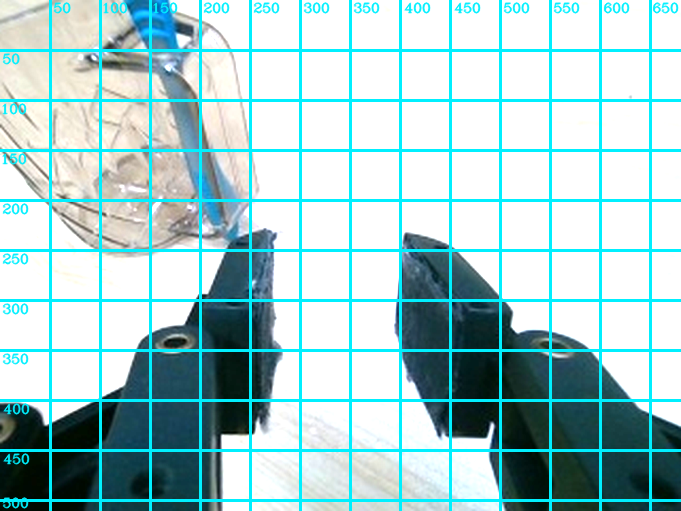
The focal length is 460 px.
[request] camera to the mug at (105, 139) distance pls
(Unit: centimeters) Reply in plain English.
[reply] It's 14.0cm away.
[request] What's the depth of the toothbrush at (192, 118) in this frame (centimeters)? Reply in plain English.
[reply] About 12.6cm.
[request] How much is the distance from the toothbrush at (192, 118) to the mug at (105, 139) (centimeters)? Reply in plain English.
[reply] Best guess: 3.6cm.
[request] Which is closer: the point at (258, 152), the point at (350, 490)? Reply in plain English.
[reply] The point at (350, 490) is the nearer one.
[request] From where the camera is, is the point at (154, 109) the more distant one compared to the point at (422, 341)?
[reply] yes
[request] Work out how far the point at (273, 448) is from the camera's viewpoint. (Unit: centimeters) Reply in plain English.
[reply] Around 14.0cm.
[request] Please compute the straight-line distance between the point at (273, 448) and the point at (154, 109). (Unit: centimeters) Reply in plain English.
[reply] Just about 11.0cm.
